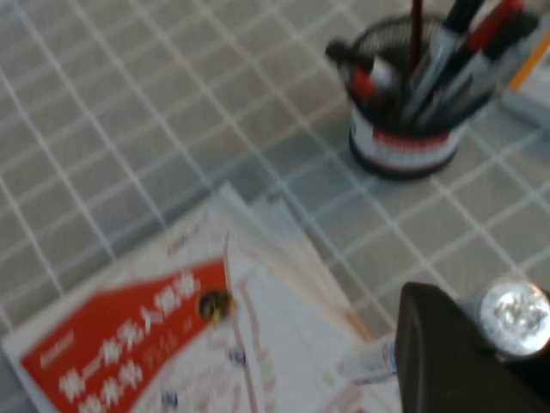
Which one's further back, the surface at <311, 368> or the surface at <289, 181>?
surface at <289, 181>
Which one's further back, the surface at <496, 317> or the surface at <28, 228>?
surface at <28, 228>
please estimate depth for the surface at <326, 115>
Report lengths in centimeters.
42.1
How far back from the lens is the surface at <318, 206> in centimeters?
39.6
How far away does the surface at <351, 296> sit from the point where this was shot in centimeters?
36.9
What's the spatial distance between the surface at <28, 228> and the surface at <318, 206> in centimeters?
23.5
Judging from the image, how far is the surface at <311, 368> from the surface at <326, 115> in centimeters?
20.1
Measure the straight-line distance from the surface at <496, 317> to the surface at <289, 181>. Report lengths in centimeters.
31.7
